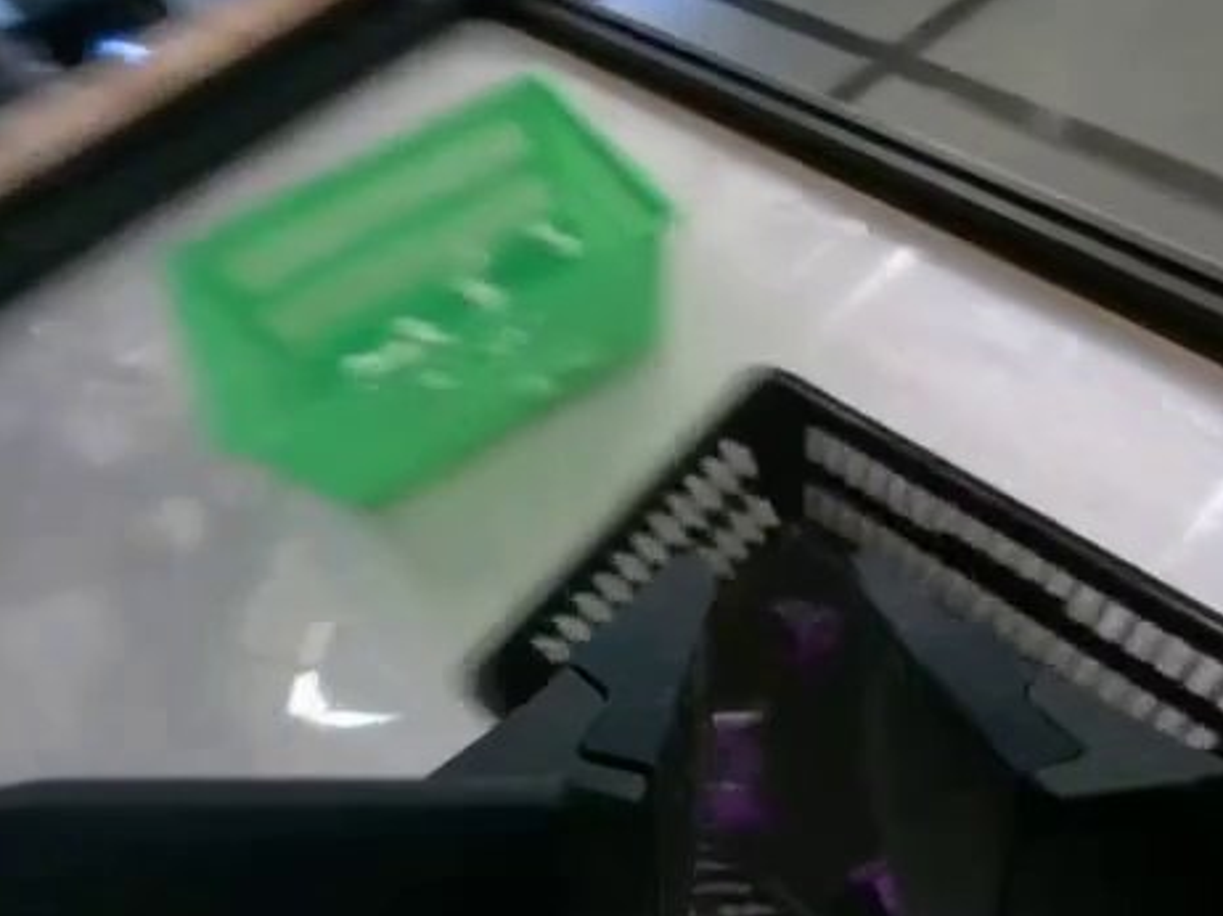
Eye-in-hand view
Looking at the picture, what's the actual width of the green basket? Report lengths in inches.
6 inches.

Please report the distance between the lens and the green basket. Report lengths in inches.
13 inches.

